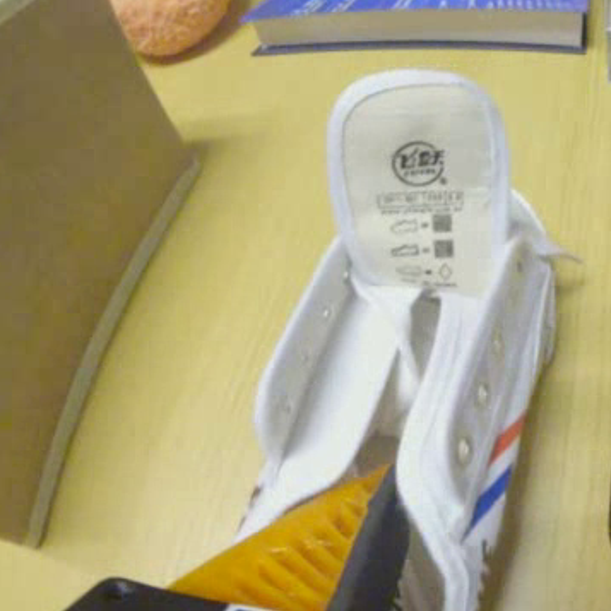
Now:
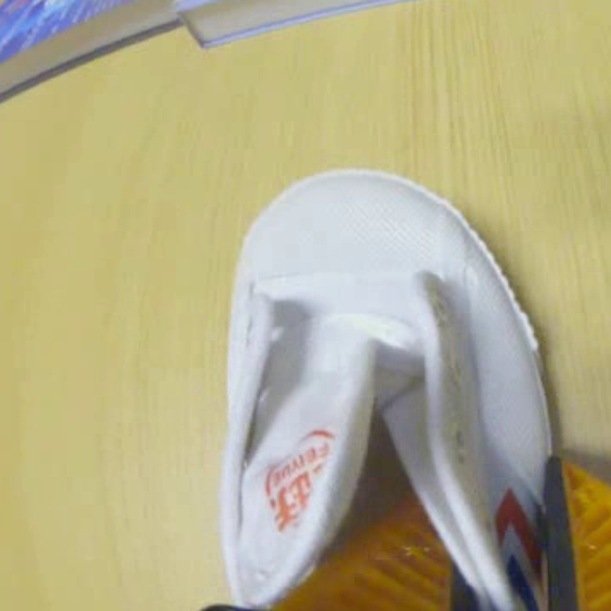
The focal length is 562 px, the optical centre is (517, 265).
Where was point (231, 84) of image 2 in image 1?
out of view
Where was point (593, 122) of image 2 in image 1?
out of view
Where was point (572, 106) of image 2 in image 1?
out of view
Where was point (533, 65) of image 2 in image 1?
out of view
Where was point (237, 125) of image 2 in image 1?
out of view
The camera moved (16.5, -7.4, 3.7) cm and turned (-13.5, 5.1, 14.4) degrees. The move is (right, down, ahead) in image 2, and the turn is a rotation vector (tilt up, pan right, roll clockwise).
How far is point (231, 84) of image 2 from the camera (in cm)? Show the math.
In image 1: out of view, so can't triangulate
Depth: about 25.1 cm
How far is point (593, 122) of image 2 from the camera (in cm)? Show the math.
In image 1: out of view, so can't triangulate
Depth: about 22.2 cm
